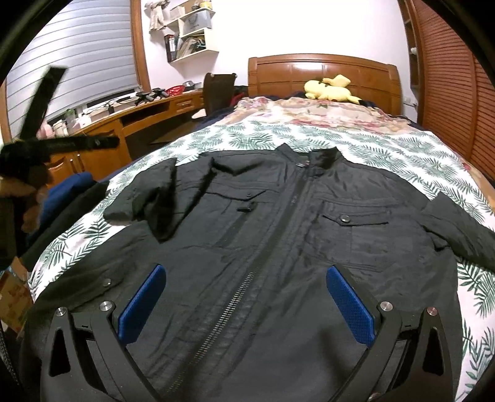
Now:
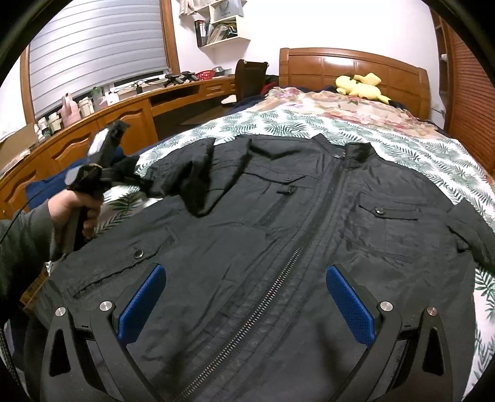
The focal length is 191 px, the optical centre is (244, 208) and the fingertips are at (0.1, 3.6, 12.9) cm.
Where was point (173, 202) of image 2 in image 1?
[137, 228]
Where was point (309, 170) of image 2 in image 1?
[270, 183]
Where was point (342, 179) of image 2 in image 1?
[306, 188]
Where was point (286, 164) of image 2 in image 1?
[247, 179]
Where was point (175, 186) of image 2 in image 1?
[142, 211]
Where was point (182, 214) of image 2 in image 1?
[145, 240]
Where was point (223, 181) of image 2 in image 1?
[184, 204]
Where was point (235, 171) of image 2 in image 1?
[196, 192]
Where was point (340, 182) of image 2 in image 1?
[304, 192]
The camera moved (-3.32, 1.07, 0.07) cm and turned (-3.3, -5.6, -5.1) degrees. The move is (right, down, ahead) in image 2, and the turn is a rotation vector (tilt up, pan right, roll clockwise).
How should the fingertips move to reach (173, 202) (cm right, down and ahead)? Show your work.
Same point in image 1: (137, 228)
Lens distortion: too large to triangulate
Depth ≈ 28.8 cm
Right of the camera ≈ -11.3 cm
Down from the camera ≈ -1.0 cm
From the fingertips = (right, down, depth) - fingertips = (-11.3, -1.0, 28.8) - (0.1, 3.6, 12.9) = (-11.4, -4.6, 15.9) cm
Between the fingers? no
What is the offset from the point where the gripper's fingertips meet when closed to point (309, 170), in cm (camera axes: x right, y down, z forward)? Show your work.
Same point in image 1: (270, 183)
Lens distortion: too large to triangulate
Depth ≈ 32.9 cm
Right of the camera ≈ 11.8 cm
Down from the camera ≈ -6.9 cm
From the fingertips = (right, down, depth) - fingertips = (11.8, -6.9, 32.9) - (0.1, 3.6, 12.9) = (11.7, -10.5, 20.0) cm
Between the fingers? no
